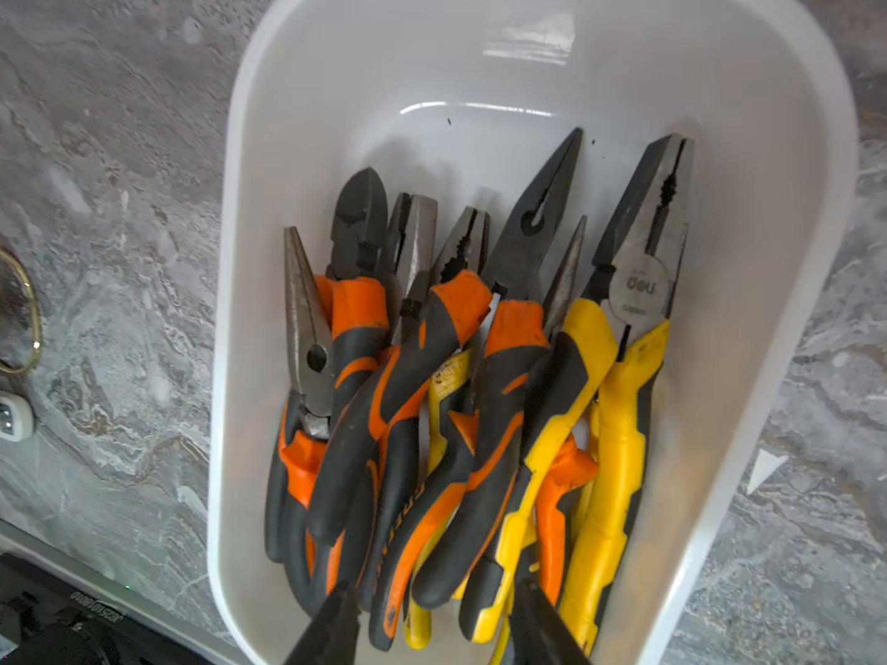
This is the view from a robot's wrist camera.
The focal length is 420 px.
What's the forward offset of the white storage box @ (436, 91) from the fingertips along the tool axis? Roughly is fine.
Roughly 0.13 m.
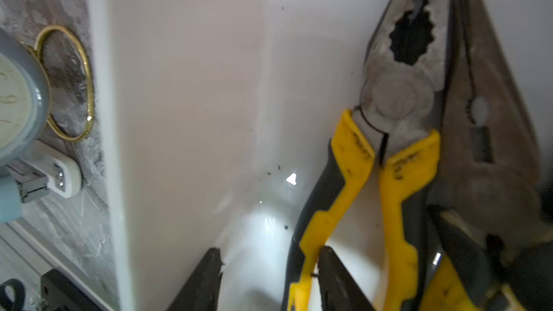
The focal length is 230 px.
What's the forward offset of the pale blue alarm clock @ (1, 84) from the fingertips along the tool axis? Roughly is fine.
Roughly 0.06 m.
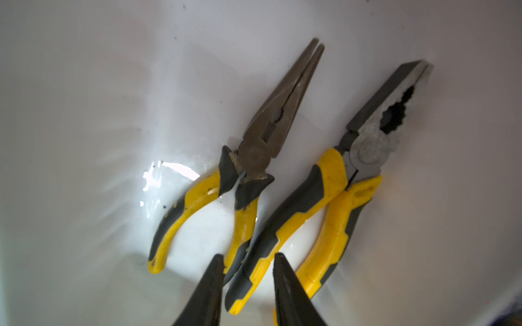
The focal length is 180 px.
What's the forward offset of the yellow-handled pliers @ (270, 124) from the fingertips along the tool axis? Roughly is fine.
Roughly 0.03 m.
